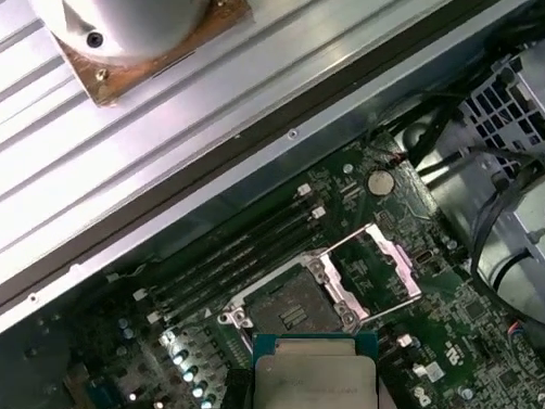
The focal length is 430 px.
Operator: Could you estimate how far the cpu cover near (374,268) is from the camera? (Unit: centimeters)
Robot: 33.3 centimeters
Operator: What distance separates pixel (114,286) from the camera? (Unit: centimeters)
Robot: 32.8 centimeters
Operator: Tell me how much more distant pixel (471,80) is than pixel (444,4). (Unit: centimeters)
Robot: 13.2 centimeters
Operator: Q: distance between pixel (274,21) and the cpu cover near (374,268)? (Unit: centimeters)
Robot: 23.0 centimeters
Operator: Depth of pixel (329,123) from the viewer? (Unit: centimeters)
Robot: 19.5 centimeters
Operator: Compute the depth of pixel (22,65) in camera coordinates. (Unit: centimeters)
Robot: 38.9 centimeters
